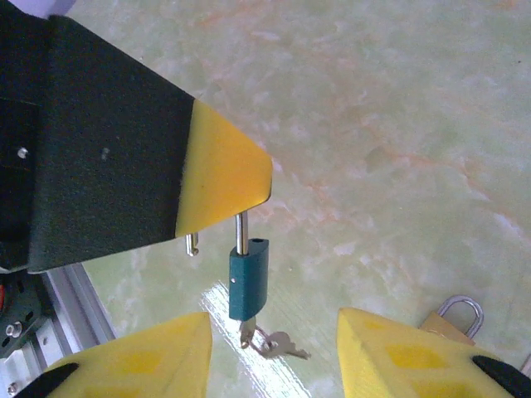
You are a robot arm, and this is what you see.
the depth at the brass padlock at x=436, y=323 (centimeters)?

approx. 17.6 centimeters

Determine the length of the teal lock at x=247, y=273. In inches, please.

approx. 1.1 inches

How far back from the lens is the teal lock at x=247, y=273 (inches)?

approx. 4.4 inches

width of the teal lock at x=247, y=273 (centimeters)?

approx. 1.4 centimeters

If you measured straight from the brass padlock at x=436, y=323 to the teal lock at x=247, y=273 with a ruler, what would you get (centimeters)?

approx. 12.6 centimeters

